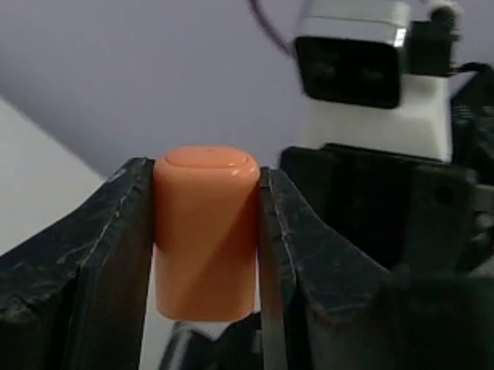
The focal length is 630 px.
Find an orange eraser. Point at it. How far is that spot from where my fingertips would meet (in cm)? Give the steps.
Where the fingertips would meet: at (204, 181), depth ≈ 14.9 cm
Orange eraser: at (206, 185), depth ≈ 13.0 cm
Ahead = object depth - fingertip depth = 13.0 - 14.9 = -1.9 cm
Right of the fingertips ≈ 0.1 cm
Down from the fingertips ≈ -0.1 cm
Distance = √(ahead² + right² + down²) = √((-1.9)² + 0.1² + (-0.1)²) = 1.9 cm
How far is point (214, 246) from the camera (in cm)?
13.3
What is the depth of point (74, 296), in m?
0.08
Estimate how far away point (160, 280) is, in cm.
13.8
